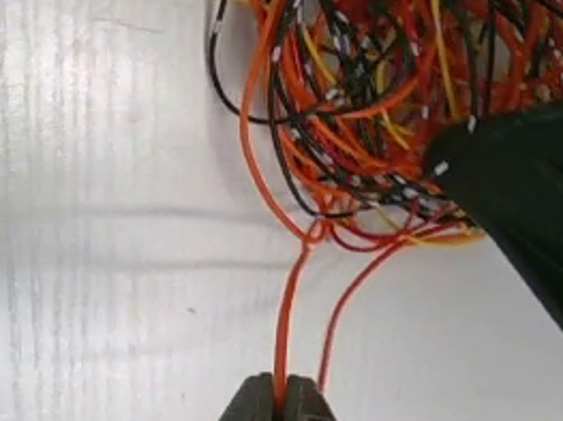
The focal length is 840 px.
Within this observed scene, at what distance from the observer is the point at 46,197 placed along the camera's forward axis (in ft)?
0.62

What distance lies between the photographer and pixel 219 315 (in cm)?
21.8

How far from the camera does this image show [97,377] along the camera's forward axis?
0.20m

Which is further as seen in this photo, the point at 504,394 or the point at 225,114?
the point at 504,394

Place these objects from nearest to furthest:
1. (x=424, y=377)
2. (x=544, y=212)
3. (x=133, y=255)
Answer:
(x=544, y=212)
(x=133, y=255)
(x=424, y=377)

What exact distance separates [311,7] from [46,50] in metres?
0.06

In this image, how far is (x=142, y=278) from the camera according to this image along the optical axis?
205mm

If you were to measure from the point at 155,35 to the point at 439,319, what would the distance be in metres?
0.12

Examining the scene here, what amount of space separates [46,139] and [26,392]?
0.198 ft

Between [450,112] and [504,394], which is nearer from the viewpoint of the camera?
[450,112]

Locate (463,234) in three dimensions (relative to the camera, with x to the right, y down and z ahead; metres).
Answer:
(0.052, 0.007, 0.246)

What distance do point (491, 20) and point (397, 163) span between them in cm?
4.2

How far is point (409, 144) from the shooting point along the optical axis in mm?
211

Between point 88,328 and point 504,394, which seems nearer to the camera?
point 88,328

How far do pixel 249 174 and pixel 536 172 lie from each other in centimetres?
7.3

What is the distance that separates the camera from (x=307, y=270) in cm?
22.9

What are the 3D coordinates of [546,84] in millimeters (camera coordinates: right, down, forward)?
(68, -32, 223)

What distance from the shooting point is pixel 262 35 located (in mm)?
202

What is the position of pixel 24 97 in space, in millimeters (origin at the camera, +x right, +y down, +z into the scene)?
(-57, -24, 184)

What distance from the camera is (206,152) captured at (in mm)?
208

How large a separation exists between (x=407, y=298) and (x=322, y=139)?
6.6 cm

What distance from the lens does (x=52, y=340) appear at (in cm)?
19.7

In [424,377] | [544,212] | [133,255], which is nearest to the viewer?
[544,212]
